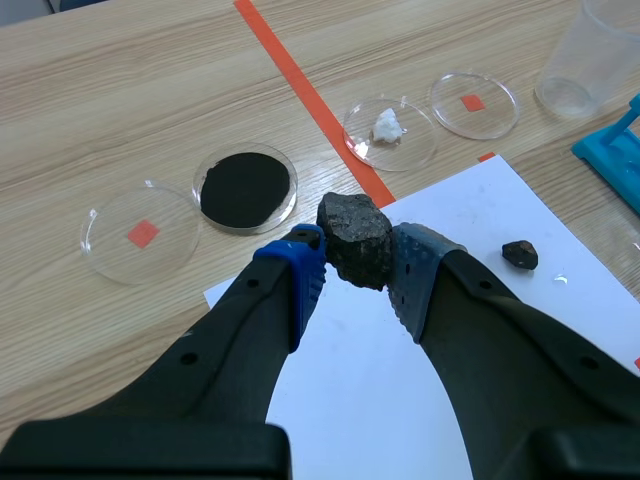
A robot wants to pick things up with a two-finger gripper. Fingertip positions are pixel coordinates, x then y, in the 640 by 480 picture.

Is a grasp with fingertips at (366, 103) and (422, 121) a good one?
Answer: No

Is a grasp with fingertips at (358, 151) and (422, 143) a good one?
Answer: No

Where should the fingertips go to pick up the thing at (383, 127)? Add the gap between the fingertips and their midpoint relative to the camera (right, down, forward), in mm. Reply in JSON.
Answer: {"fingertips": [[359, 135], [406, 125]], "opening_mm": 48, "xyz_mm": [57, -112, 376]}

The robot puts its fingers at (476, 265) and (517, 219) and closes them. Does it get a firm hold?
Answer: No

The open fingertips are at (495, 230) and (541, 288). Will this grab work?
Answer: Yes

